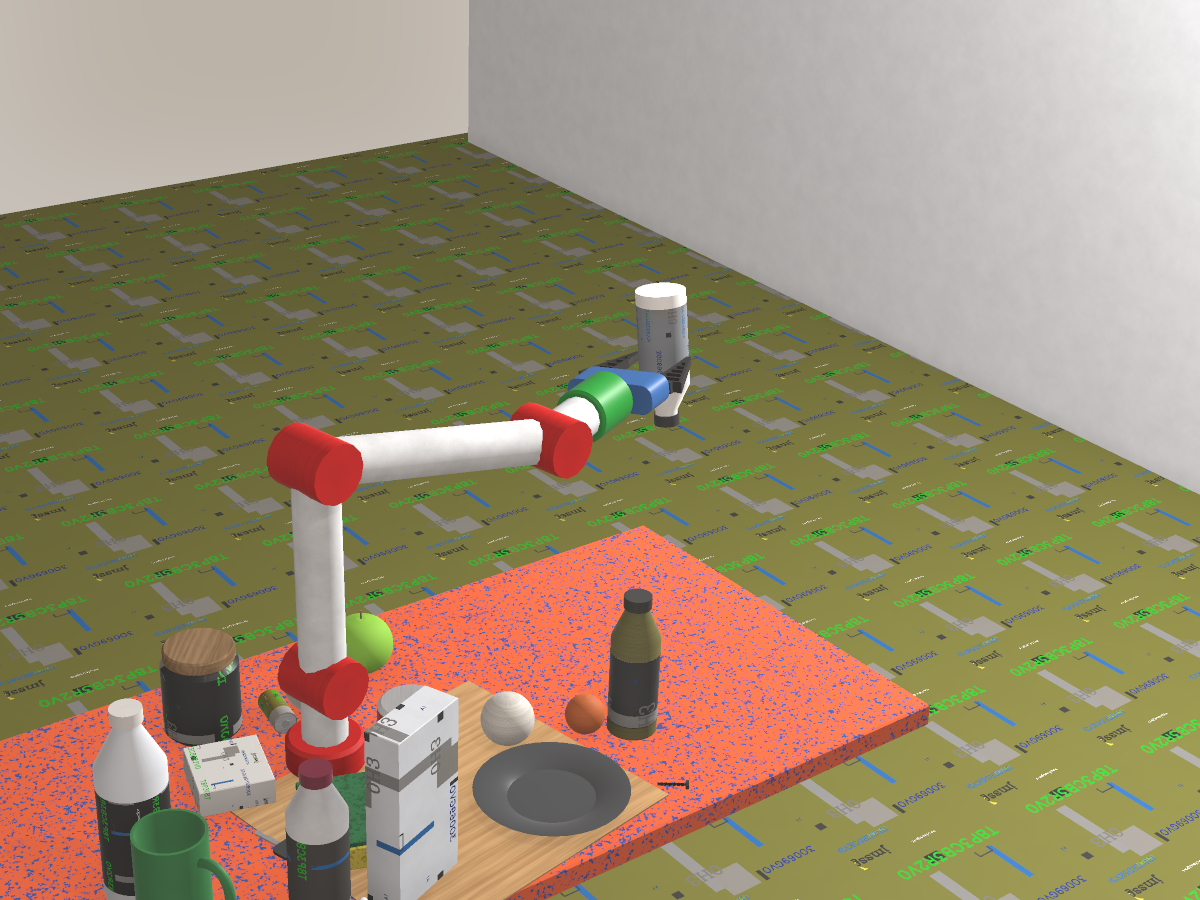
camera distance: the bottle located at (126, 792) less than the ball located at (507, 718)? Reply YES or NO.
YES
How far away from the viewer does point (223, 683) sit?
About 6.4 ft from the camera.
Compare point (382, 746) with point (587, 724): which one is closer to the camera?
Point (382, 746) is in front.
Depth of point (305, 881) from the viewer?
5.6 ft from the camera.
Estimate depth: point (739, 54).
Somewhere near 18.7 ft.
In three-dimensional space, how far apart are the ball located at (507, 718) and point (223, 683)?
It comes to 1.0 ft.
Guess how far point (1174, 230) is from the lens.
The depth is 14.9 ft.
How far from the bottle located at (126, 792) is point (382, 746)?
That's roughly 0.8 ft.
